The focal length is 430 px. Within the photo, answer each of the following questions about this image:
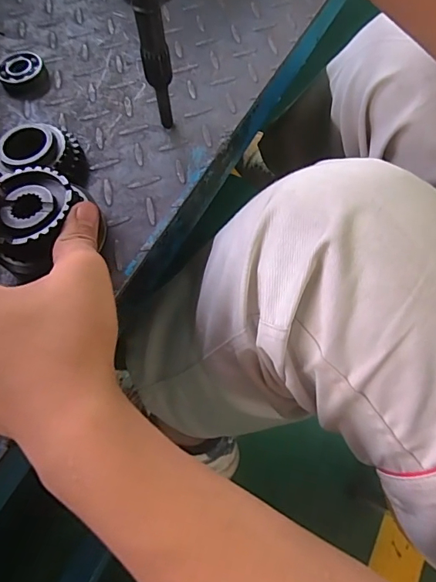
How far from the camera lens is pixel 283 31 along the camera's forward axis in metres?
0.37

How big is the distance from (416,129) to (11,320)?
10.90 inches

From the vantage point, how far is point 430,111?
27.0 centimetres

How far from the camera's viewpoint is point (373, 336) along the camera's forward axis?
0.732 ft

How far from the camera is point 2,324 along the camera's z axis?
0.706 feet

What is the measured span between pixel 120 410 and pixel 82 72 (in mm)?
307

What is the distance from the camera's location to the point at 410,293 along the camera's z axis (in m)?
0.21

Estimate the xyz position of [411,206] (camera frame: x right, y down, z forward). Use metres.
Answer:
(0.107, -0.047, 0.226)

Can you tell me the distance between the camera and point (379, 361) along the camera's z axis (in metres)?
0.23

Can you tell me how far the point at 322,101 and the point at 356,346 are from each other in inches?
10.96

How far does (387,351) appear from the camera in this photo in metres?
0.22

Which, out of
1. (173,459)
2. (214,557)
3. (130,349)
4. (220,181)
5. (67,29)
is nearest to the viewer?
(214,557)

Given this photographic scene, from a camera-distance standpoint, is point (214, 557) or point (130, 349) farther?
point (130, 349)

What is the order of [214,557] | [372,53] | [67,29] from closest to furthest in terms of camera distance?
[214,557]
[372,53]
[67,29]

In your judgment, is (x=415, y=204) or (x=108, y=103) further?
(x=108, y=103)

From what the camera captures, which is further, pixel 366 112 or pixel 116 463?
pixel 366 112

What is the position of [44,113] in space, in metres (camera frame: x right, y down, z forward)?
(-0.146, -0.151, 0.364)

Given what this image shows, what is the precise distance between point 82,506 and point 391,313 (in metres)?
0.17

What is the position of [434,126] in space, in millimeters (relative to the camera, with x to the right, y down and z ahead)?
(149, -113, 274)

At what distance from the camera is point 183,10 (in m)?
0.40

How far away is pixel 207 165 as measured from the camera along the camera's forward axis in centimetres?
32.5

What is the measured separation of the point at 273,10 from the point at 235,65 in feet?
0.27

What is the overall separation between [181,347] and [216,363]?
0.05m
